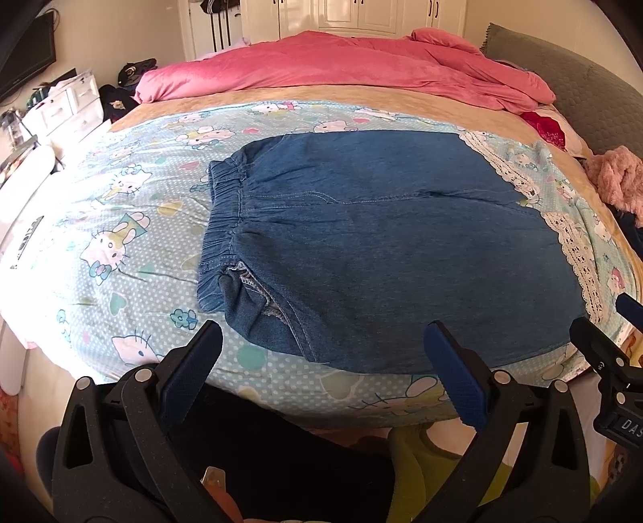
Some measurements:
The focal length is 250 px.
Prompt: Q: distance between pixel (x=247, y=314) and the gathered waistband at (x=223, y=225) (mm)? A rough figure will do. Just the number.
Response: 102

Prompt: Q: distance between pixel (x=240, y=183) and pixel (x=506, y=211) (mm)? A rough figure will do. Just the number.
Response: 342

Prompt: Q: distance between pixel (x=255, y=465) and pixel (x=351, y=391) (mm)? A rough figure will do. Just the number.
Response: 95

Prompt: Q: distance between pixel (x=438, y=113) and pixel (x=472, y=276) (mm)? A rough figure will do. Just the number.
Response: 531

Prompt: Tell me which of the gathered waistband at (x=223, y=225) and pixel (x=351, y=391) is more distant from the lens.
Response: gathered waistband at (x=223, y=225)

